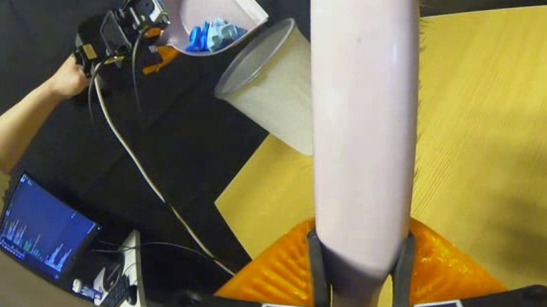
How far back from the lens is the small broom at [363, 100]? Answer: Estimated at 0.089 meters.
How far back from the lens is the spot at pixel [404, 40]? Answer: Estimated at 0.083 meters.
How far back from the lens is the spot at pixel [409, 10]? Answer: Estimated at 0.080 meters.
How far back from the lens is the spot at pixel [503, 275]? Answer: Estimated at 0.261 meters.
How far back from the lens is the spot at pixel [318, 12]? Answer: Estimated at 0.090 meters.
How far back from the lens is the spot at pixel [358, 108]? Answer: Estimated at 0.090 meters.
